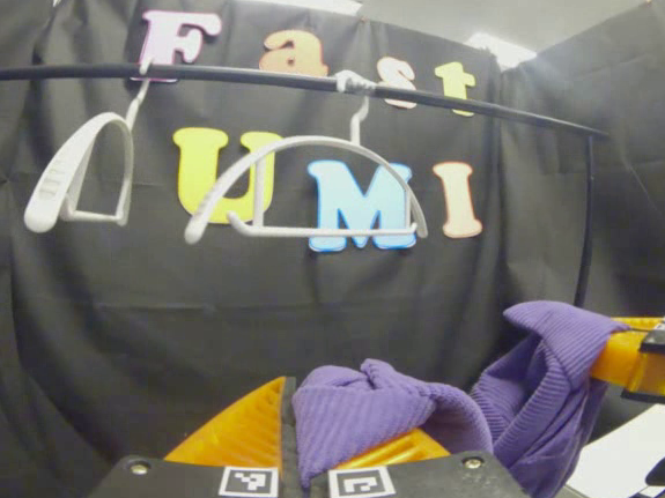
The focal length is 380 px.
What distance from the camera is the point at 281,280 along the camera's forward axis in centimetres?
96.4

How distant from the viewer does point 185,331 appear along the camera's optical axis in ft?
2.985

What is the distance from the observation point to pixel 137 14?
0.940 m

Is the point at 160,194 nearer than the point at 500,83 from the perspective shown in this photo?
Yes

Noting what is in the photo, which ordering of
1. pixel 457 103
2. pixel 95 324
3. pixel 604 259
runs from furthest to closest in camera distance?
pixel 604 259 > pixel 95 324 > pixel 457 103

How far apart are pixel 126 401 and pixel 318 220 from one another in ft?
2.702

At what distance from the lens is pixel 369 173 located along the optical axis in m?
1.022

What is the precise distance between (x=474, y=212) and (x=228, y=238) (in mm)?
751

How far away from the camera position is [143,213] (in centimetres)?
88.3

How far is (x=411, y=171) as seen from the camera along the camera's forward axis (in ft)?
3.457

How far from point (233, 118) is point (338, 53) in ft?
1.766

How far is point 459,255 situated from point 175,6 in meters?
1.416

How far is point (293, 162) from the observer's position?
37.92 inches

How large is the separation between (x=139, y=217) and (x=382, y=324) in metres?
0.742

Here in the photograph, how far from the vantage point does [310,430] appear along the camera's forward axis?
0.091 meters

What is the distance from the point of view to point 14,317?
76.7 centimetres

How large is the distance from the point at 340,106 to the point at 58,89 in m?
0.915

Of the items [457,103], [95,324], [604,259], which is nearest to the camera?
[457,103]

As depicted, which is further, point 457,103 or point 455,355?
point 455,355

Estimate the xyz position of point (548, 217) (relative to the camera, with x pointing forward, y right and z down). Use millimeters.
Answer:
(1134, 757, -88)

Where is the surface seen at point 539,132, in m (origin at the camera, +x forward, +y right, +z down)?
(1.191, 0.807, -0.460)

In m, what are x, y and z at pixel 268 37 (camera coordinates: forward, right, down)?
(1.104, -0.217, -0.851)
